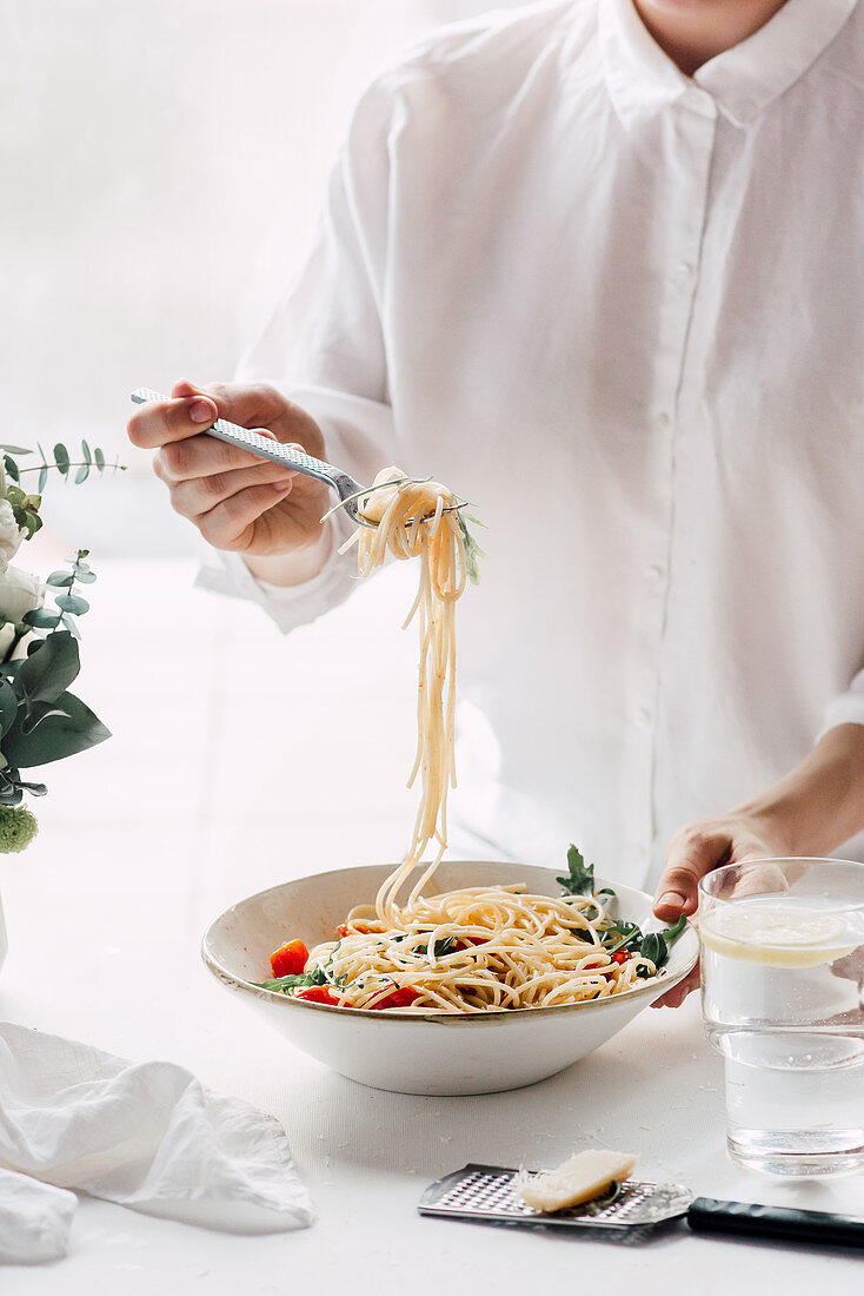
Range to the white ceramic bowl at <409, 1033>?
The white ceramic bowl at <409, 1033> sits 98.2 cm from the camera.
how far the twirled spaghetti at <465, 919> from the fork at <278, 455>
The segment joining the twirled spaghetti at <465, 919> and the fork at <278, 455> has a length of 27.7 cm.
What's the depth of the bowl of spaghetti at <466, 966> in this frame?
From the viewpoint of this photo, the bowl of spaghetti at <466, 966> is 106.7 cm away.
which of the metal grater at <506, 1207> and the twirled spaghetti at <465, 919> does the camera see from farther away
Of the metal grater at <506, 1207> and the twirled spaghetti at <465, 919>, the more remote from the camera is the twirled spaghetti.
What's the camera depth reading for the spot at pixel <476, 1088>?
Looking through the camera, the spot at pixel <476, 1088> is about 102.5 cm away.
